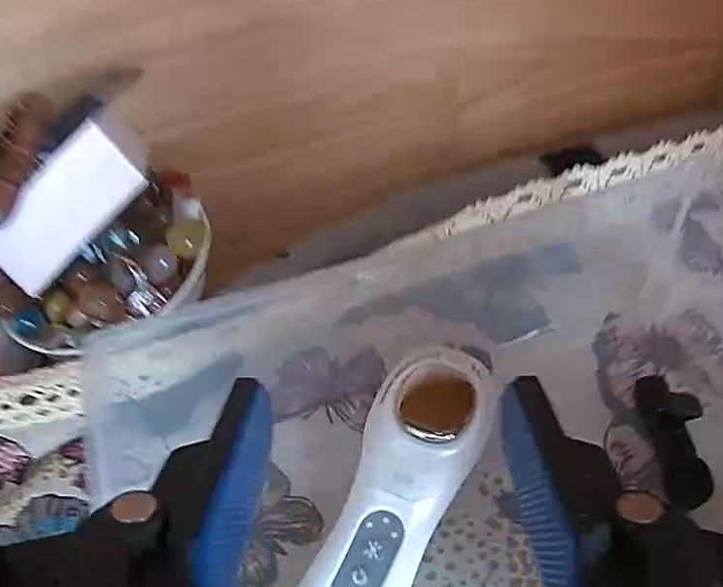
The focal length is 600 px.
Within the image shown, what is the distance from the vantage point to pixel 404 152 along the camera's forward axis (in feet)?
1.141

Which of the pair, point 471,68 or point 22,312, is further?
point 471,68

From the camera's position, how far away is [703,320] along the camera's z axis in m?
0.257

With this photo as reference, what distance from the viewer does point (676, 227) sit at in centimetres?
29.9

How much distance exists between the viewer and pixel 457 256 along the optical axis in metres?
0.292

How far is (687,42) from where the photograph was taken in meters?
0.361

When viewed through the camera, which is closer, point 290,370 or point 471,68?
point 290,370

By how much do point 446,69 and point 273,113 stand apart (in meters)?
0.101

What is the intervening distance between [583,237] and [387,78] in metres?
0.136

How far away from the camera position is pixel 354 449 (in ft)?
0.757

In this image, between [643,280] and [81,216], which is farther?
[643,280]

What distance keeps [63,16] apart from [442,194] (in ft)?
0.707

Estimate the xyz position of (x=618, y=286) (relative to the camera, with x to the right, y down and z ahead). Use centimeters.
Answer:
(12.6, -0.2, 27.7)

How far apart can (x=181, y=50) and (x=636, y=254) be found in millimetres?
250

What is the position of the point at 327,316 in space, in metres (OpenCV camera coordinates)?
(-0.015, 0.011, 0.274)

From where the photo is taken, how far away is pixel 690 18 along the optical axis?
34.6 centimetres

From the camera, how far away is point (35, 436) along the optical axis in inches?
8.65
